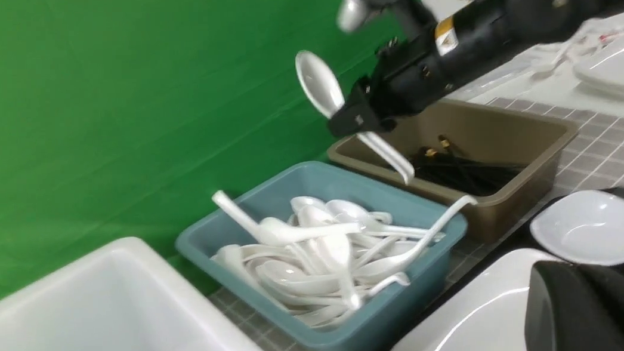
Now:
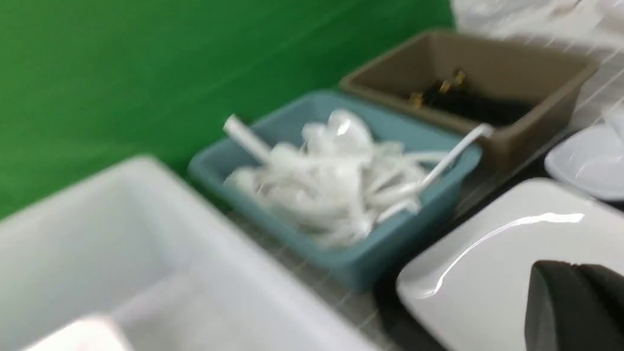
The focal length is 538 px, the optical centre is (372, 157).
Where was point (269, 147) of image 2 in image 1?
[257, 219]
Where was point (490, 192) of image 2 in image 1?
[479, 261]
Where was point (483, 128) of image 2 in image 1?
[468, 197]
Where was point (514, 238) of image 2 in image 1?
[504, 309]
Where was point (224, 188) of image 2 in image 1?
[211, 264]
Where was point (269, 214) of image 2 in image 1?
[257, 290]
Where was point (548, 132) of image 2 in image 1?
[532, 198]
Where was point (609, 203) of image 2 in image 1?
hidden
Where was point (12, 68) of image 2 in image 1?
[2, 153]
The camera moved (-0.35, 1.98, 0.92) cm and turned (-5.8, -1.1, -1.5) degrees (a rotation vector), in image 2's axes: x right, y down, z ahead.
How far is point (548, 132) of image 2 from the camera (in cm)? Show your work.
Same point in image 1: (532, 198)
Lens distortion: small
Corrected for the turn = (532, 198) rotated by (5.8, 1.1, 1.5) degrees = (542, 148)
Disparity in y = 148 − 132 = 16 px
Pixels from centre = 148 − 157 = -9 px
Depth = (focal length × move down − pixels from centre × move ahead) / disparity = (538 × 1.98 − (-9) × 0.92) / 16 = (1065.24 − (-8.28)) / 16 = 1073.52 / 16 = 67.1 cm
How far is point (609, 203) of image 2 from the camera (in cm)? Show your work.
Same point in image 1: hidden, so can't triangulate
Depth by eye ≈ 59.0 cm
